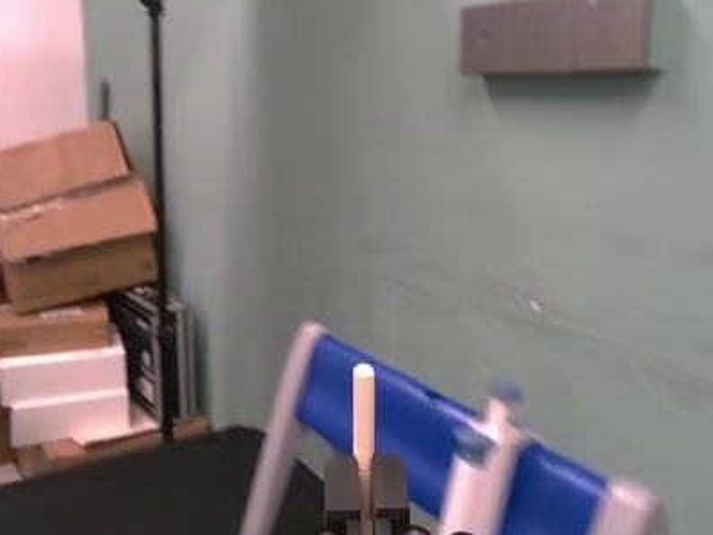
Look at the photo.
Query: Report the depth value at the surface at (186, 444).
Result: 92.5 cm
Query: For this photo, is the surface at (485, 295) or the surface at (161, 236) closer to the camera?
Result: the surface at (485, 295)
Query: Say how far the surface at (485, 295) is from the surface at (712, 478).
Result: 34.6 cm
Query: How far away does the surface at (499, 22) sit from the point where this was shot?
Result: 83.4 cm
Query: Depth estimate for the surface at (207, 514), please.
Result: 78.3 cm
